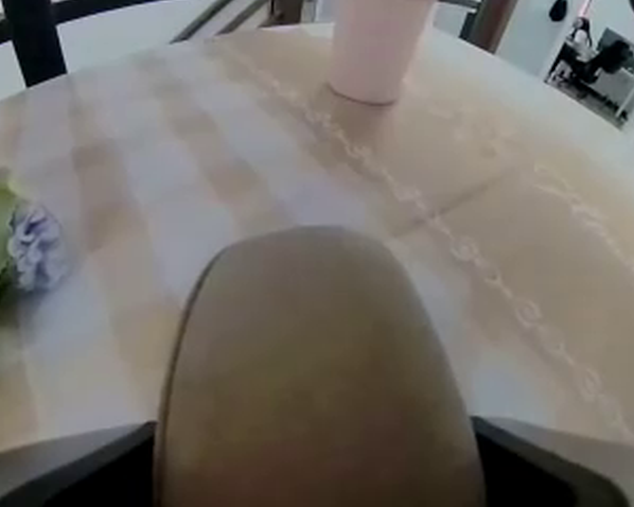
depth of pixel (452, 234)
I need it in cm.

18.5 cm.

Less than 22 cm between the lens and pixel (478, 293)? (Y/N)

Y.

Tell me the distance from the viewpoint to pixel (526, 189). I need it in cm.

23.5 cm.

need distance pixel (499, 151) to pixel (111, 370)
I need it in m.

0.330 m.

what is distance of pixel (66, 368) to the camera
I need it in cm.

10.6 cm.

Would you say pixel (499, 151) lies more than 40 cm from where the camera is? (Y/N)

N.

